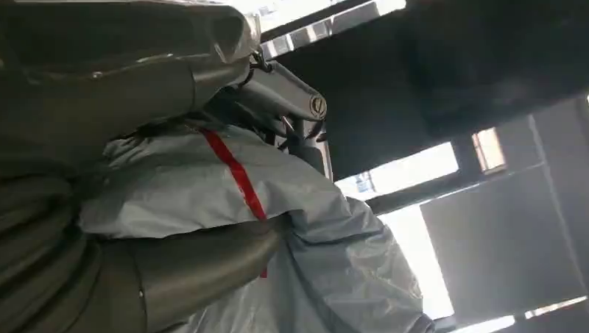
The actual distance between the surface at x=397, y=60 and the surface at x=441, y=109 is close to 6.1 cm.
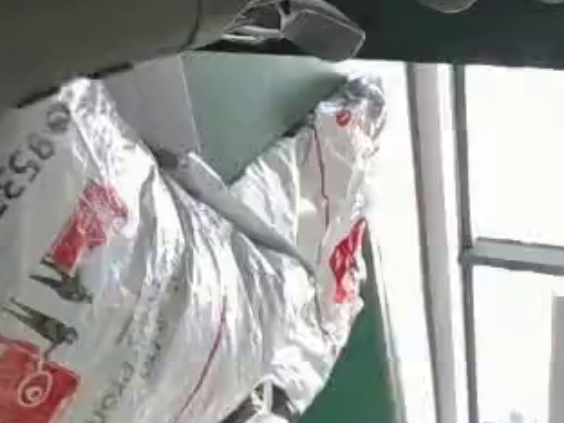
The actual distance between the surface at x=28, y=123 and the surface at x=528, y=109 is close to 259.3 cm.
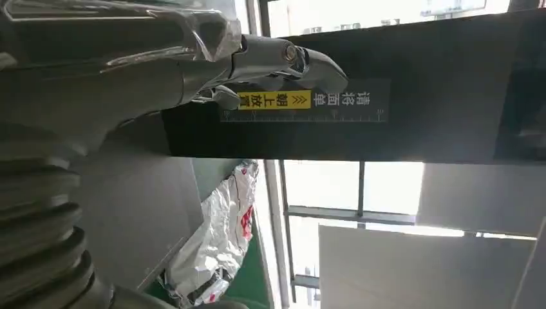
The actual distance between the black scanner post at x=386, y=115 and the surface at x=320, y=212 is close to 294.0 cm.
